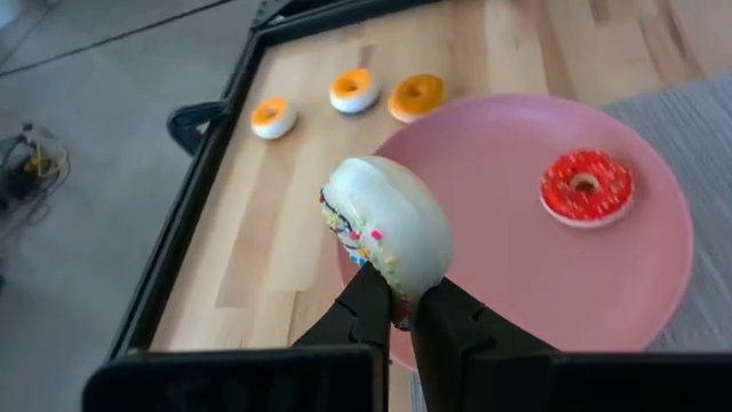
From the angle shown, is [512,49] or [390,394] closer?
[390,394]

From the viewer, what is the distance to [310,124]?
1.209 ft

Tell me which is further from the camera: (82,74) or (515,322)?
(82,74)

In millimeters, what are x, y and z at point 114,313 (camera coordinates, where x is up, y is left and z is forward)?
(-442, 1086, 1565)

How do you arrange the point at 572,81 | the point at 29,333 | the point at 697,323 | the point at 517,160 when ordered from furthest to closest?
the point at 29,333, the point at 572,81, the point at 517,160, the point at 697,323

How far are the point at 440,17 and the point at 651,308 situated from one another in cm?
32.9

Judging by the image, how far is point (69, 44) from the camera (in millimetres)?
3504

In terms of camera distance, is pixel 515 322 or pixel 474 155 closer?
pixel 515 322

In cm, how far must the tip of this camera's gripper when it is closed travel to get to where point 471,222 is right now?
14.9

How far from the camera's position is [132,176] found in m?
2.045

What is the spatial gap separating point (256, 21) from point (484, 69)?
32.1 centimetres

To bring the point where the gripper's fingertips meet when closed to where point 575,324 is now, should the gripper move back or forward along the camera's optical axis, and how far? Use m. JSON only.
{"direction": "forward", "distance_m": 0.082}

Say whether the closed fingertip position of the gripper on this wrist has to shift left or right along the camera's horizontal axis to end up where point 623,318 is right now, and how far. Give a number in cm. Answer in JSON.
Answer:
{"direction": "right", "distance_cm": 11.4}

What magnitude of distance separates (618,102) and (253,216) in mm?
302

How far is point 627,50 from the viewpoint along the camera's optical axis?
0.282 metres

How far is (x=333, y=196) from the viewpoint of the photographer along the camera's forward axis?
0.100 metres

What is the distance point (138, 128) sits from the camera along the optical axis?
229.2 cm

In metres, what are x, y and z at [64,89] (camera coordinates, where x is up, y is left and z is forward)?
(0.982, 2.506, 3.013)

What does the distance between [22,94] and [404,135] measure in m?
4.462

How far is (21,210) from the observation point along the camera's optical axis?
2267 mm

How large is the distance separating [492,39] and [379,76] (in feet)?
0.364

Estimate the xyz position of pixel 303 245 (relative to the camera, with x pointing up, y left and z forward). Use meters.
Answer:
(-0.029, 0.052, 0.296)

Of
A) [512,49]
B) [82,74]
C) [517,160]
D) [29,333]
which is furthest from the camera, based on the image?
[82,74]

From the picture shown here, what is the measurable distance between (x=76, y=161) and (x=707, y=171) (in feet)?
9.842

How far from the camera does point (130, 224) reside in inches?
72.21

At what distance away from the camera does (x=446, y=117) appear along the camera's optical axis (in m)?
0.270

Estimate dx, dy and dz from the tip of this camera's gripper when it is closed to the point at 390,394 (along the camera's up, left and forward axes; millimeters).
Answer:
(-90, -2, 108)
